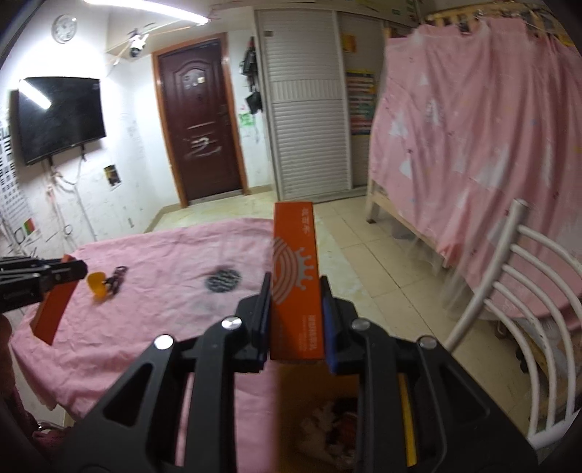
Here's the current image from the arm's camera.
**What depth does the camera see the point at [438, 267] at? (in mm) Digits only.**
1027

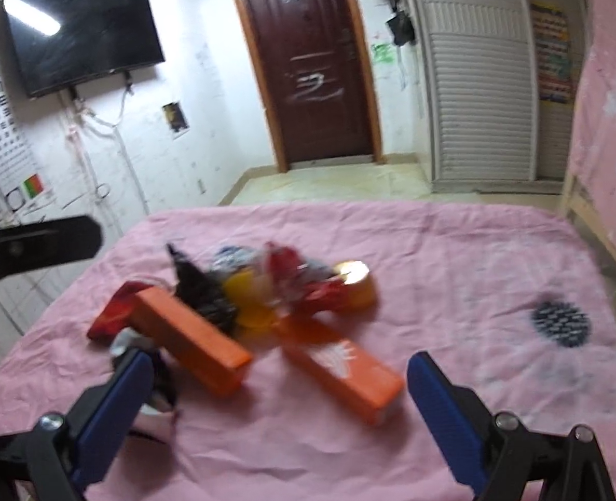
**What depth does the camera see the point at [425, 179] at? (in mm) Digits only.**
2160

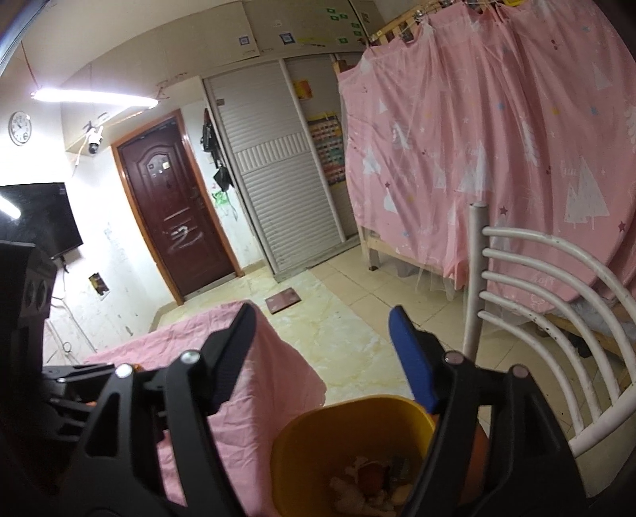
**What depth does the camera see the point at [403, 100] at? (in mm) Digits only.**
1071

